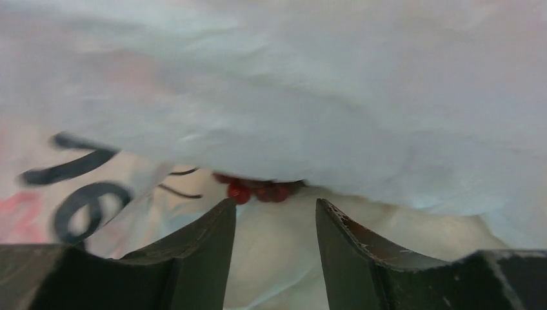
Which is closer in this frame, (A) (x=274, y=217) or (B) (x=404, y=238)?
(B) (x=404, y=238)

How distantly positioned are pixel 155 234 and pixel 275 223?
0.132 meters

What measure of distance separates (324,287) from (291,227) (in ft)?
0.171

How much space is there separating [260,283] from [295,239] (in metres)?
0.047

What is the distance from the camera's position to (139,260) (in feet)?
0.208

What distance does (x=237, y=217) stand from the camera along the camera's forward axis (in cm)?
25.2

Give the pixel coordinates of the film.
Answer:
[291, 97]

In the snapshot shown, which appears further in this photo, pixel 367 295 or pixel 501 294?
pixel 367 295

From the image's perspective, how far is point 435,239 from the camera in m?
0.192

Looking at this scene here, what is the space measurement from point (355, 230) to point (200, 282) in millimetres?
53

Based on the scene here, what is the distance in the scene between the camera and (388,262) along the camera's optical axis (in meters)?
0.064

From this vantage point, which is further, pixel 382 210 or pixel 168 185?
pixel 168 185

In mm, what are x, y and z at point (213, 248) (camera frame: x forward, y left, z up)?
(97, 23, -31)

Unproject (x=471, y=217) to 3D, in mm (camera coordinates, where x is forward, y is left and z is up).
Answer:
(185, -129, -39)

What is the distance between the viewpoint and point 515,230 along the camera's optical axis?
0.572 feet

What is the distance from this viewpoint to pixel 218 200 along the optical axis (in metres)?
0.264

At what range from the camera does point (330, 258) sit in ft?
0.351

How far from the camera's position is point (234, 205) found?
0.139 m
